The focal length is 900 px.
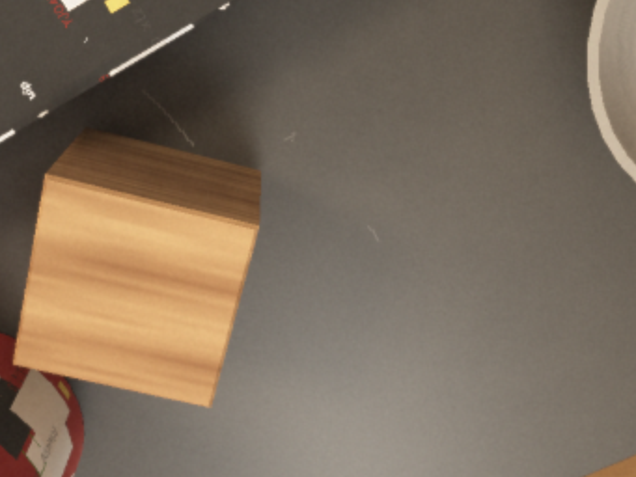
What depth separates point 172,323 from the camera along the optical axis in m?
0.233

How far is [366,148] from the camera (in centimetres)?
27.6

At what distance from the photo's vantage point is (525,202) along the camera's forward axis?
0.932 ft

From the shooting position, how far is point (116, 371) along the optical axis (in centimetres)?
23.7

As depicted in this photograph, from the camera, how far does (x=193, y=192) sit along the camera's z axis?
0.777 feet

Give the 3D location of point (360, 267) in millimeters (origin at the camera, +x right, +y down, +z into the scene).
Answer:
(14, 9, 289)

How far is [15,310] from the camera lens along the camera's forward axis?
0.944 feet

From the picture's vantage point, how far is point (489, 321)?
0.297 m

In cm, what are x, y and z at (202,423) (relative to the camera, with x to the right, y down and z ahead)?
(-3.9, 6.3, 30.5)

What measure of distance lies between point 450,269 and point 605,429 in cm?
8.3

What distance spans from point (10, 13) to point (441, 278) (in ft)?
0.493

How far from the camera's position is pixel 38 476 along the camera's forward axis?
24.8cm
